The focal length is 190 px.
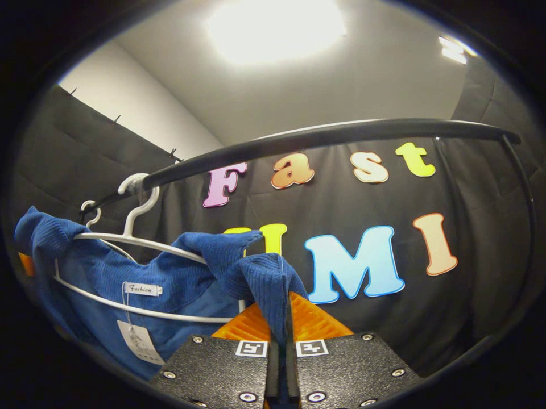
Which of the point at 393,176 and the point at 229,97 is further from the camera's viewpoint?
the point at 229,97

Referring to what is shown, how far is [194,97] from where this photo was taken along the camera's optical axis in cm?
181.2

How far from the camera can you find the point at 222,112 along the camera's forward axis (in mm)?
2121

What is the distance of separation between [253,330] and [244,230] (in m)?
0.739

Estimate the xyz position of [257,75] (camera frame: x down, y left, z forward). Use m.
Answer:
(-1.649, 0.198, 1.551)

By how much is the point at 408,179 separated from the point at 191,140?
251.3 centimetres

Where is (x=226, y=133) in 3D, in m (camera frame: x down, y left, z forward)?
(-1.236, 0.725, 2.531)

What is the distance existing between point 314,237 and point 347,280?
23.3cm

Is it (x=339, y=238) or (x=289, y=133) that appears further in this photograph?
(x=339, y=238)

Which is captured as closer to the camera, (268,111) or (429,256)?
(429,256)

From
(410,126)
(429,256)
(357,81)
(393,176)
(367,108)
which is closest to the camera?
(410,126)

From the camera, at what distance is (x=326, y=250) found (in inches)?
25.38

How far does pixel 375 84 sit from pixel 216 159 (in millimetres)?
2407

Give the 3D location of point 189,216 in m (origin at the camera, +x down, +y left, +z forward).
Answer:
(0.078, 0.489, 0.980)

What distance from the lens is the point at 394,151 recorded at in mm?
776

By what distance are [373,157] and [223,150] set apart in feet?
2.939

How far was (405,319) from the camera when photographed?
397 mm

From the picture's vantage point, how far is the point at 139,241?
16.0 centimetres

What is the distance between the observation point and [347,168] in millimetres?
813

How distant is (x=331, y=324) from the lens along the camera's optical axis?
8.2 centimetres

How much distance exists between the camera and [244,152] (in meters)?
0.133

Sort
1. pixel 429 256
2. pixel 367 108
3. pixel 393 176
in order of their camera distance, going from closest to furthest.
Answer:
1. pixel 429 256
2. pixel 393 176
3. pixel 367 108
